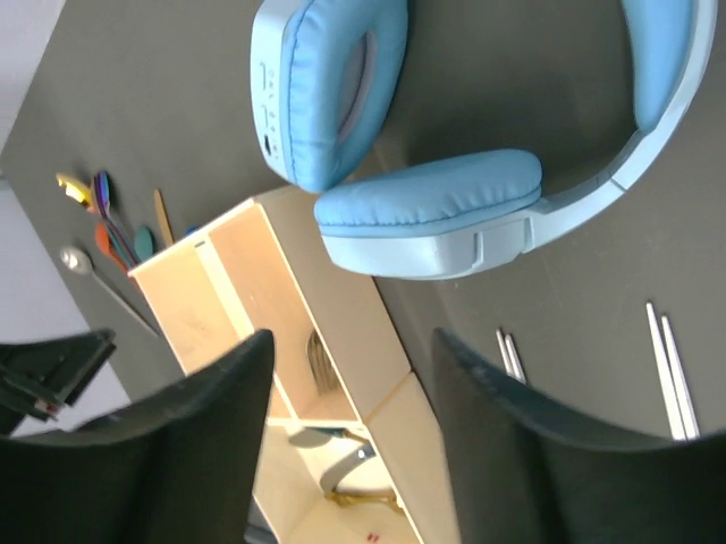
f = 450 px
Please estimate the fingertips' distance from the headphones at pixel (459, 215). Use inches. 2.8
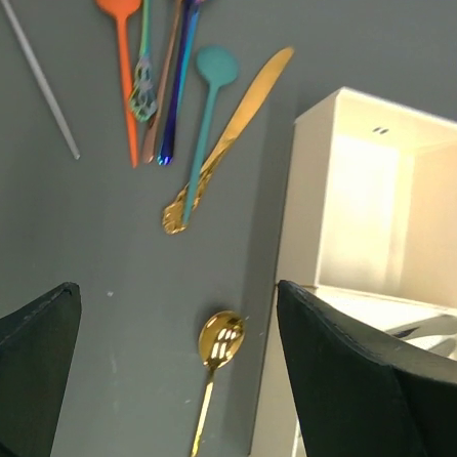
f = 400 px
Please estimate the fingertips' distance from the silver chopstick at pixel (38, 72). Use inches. 10.8
